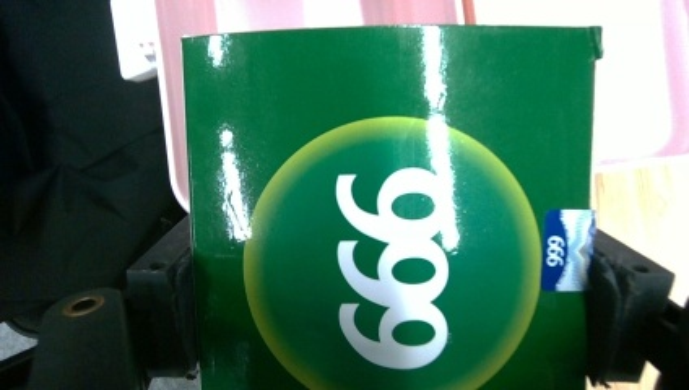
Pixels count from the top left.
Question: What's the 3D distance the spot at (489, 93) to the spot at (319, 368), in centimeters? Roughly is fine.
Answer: 6

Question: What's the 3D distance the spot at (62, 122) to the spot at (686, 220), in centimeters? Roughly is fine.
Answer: 58

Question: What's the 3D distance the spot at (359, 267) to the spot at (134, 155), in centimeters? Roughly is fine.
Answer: 31

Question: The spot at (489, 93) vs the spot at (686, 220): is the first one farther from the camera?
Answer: no

